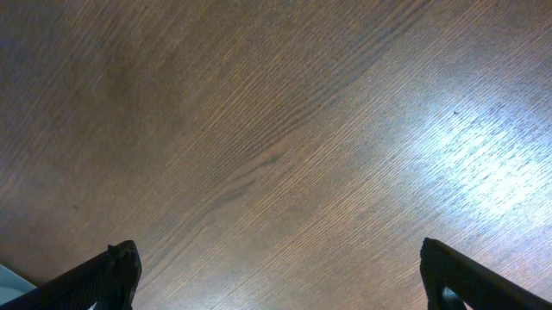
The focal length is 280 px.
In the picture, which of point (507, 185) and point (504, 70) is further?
point (507, 185)

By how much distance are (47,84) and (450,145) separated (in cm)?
37.4

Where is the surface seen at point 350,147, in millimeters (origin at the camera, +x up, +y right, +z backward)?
(6, 70, -255)

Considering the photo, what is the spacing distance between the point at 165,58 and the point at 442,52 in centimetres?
23.5

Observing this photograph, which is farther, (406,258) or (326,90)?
(406,258)

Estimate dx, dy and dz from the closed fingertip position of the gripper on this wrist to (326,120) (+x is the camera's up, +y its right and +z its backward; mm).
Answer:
(65, 47, -155)

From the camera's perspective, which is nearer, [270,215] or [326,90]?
[326,90]

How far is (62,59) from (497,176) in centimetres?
41.0

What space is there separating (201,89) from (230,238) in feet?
0.502

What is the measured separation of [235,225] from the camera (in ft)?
0.935

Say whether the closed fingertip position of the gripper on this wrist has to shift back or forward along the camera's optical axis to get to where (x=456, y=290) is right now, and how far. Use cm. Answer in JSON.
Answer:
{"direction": "back", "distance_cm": 2.3}

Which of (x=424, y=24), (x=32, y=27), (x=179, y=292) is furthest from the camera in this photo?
(x=179, y=292)

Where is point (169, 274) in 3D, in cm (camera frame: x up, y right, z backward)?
(-13.3, -11.5, -30.7)

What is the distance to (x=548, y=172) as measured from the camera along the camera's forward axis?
0.250 m

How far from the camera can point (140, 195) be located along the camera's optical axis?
28.3cm

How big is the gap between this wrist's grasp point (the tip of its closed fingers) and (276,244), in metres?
0.202

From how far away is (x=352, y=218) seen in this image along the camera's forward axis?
274 millimetres

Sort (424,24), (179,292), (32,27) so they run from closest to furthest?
(424,24)
(32,27)
(179,292)

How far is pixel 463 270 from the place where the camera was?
0.071 metres

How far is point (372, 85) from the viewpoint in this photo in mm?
239

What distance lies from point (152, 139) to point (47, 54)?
4.67 inches

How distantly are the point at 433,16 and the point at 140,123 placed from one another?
0.883 feet

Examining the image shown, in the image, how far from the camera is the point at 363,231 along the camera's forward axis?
27.7cm

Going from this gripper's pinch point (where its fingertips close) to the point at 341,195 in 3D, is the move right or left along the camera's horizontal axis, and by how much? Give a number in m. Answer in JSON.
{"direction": "right", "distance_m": 0.065}

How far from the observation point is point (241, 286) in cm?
30.5

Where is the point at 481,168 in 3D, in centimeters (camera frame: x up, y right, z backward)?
(-1.3, 19.0, -25.3)

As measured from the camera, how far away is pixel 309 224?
27.9cm
